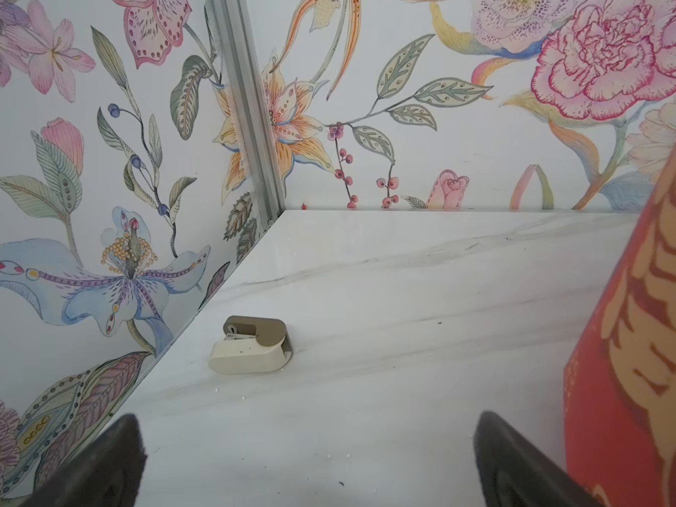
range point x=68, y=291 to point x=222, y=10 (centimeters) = 38.0
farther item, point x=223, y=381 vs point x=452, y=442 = point x=223, y=381
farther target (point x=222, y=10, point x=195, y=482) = point x=222, y=10
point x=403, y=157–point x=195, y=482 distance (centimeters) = 42.6
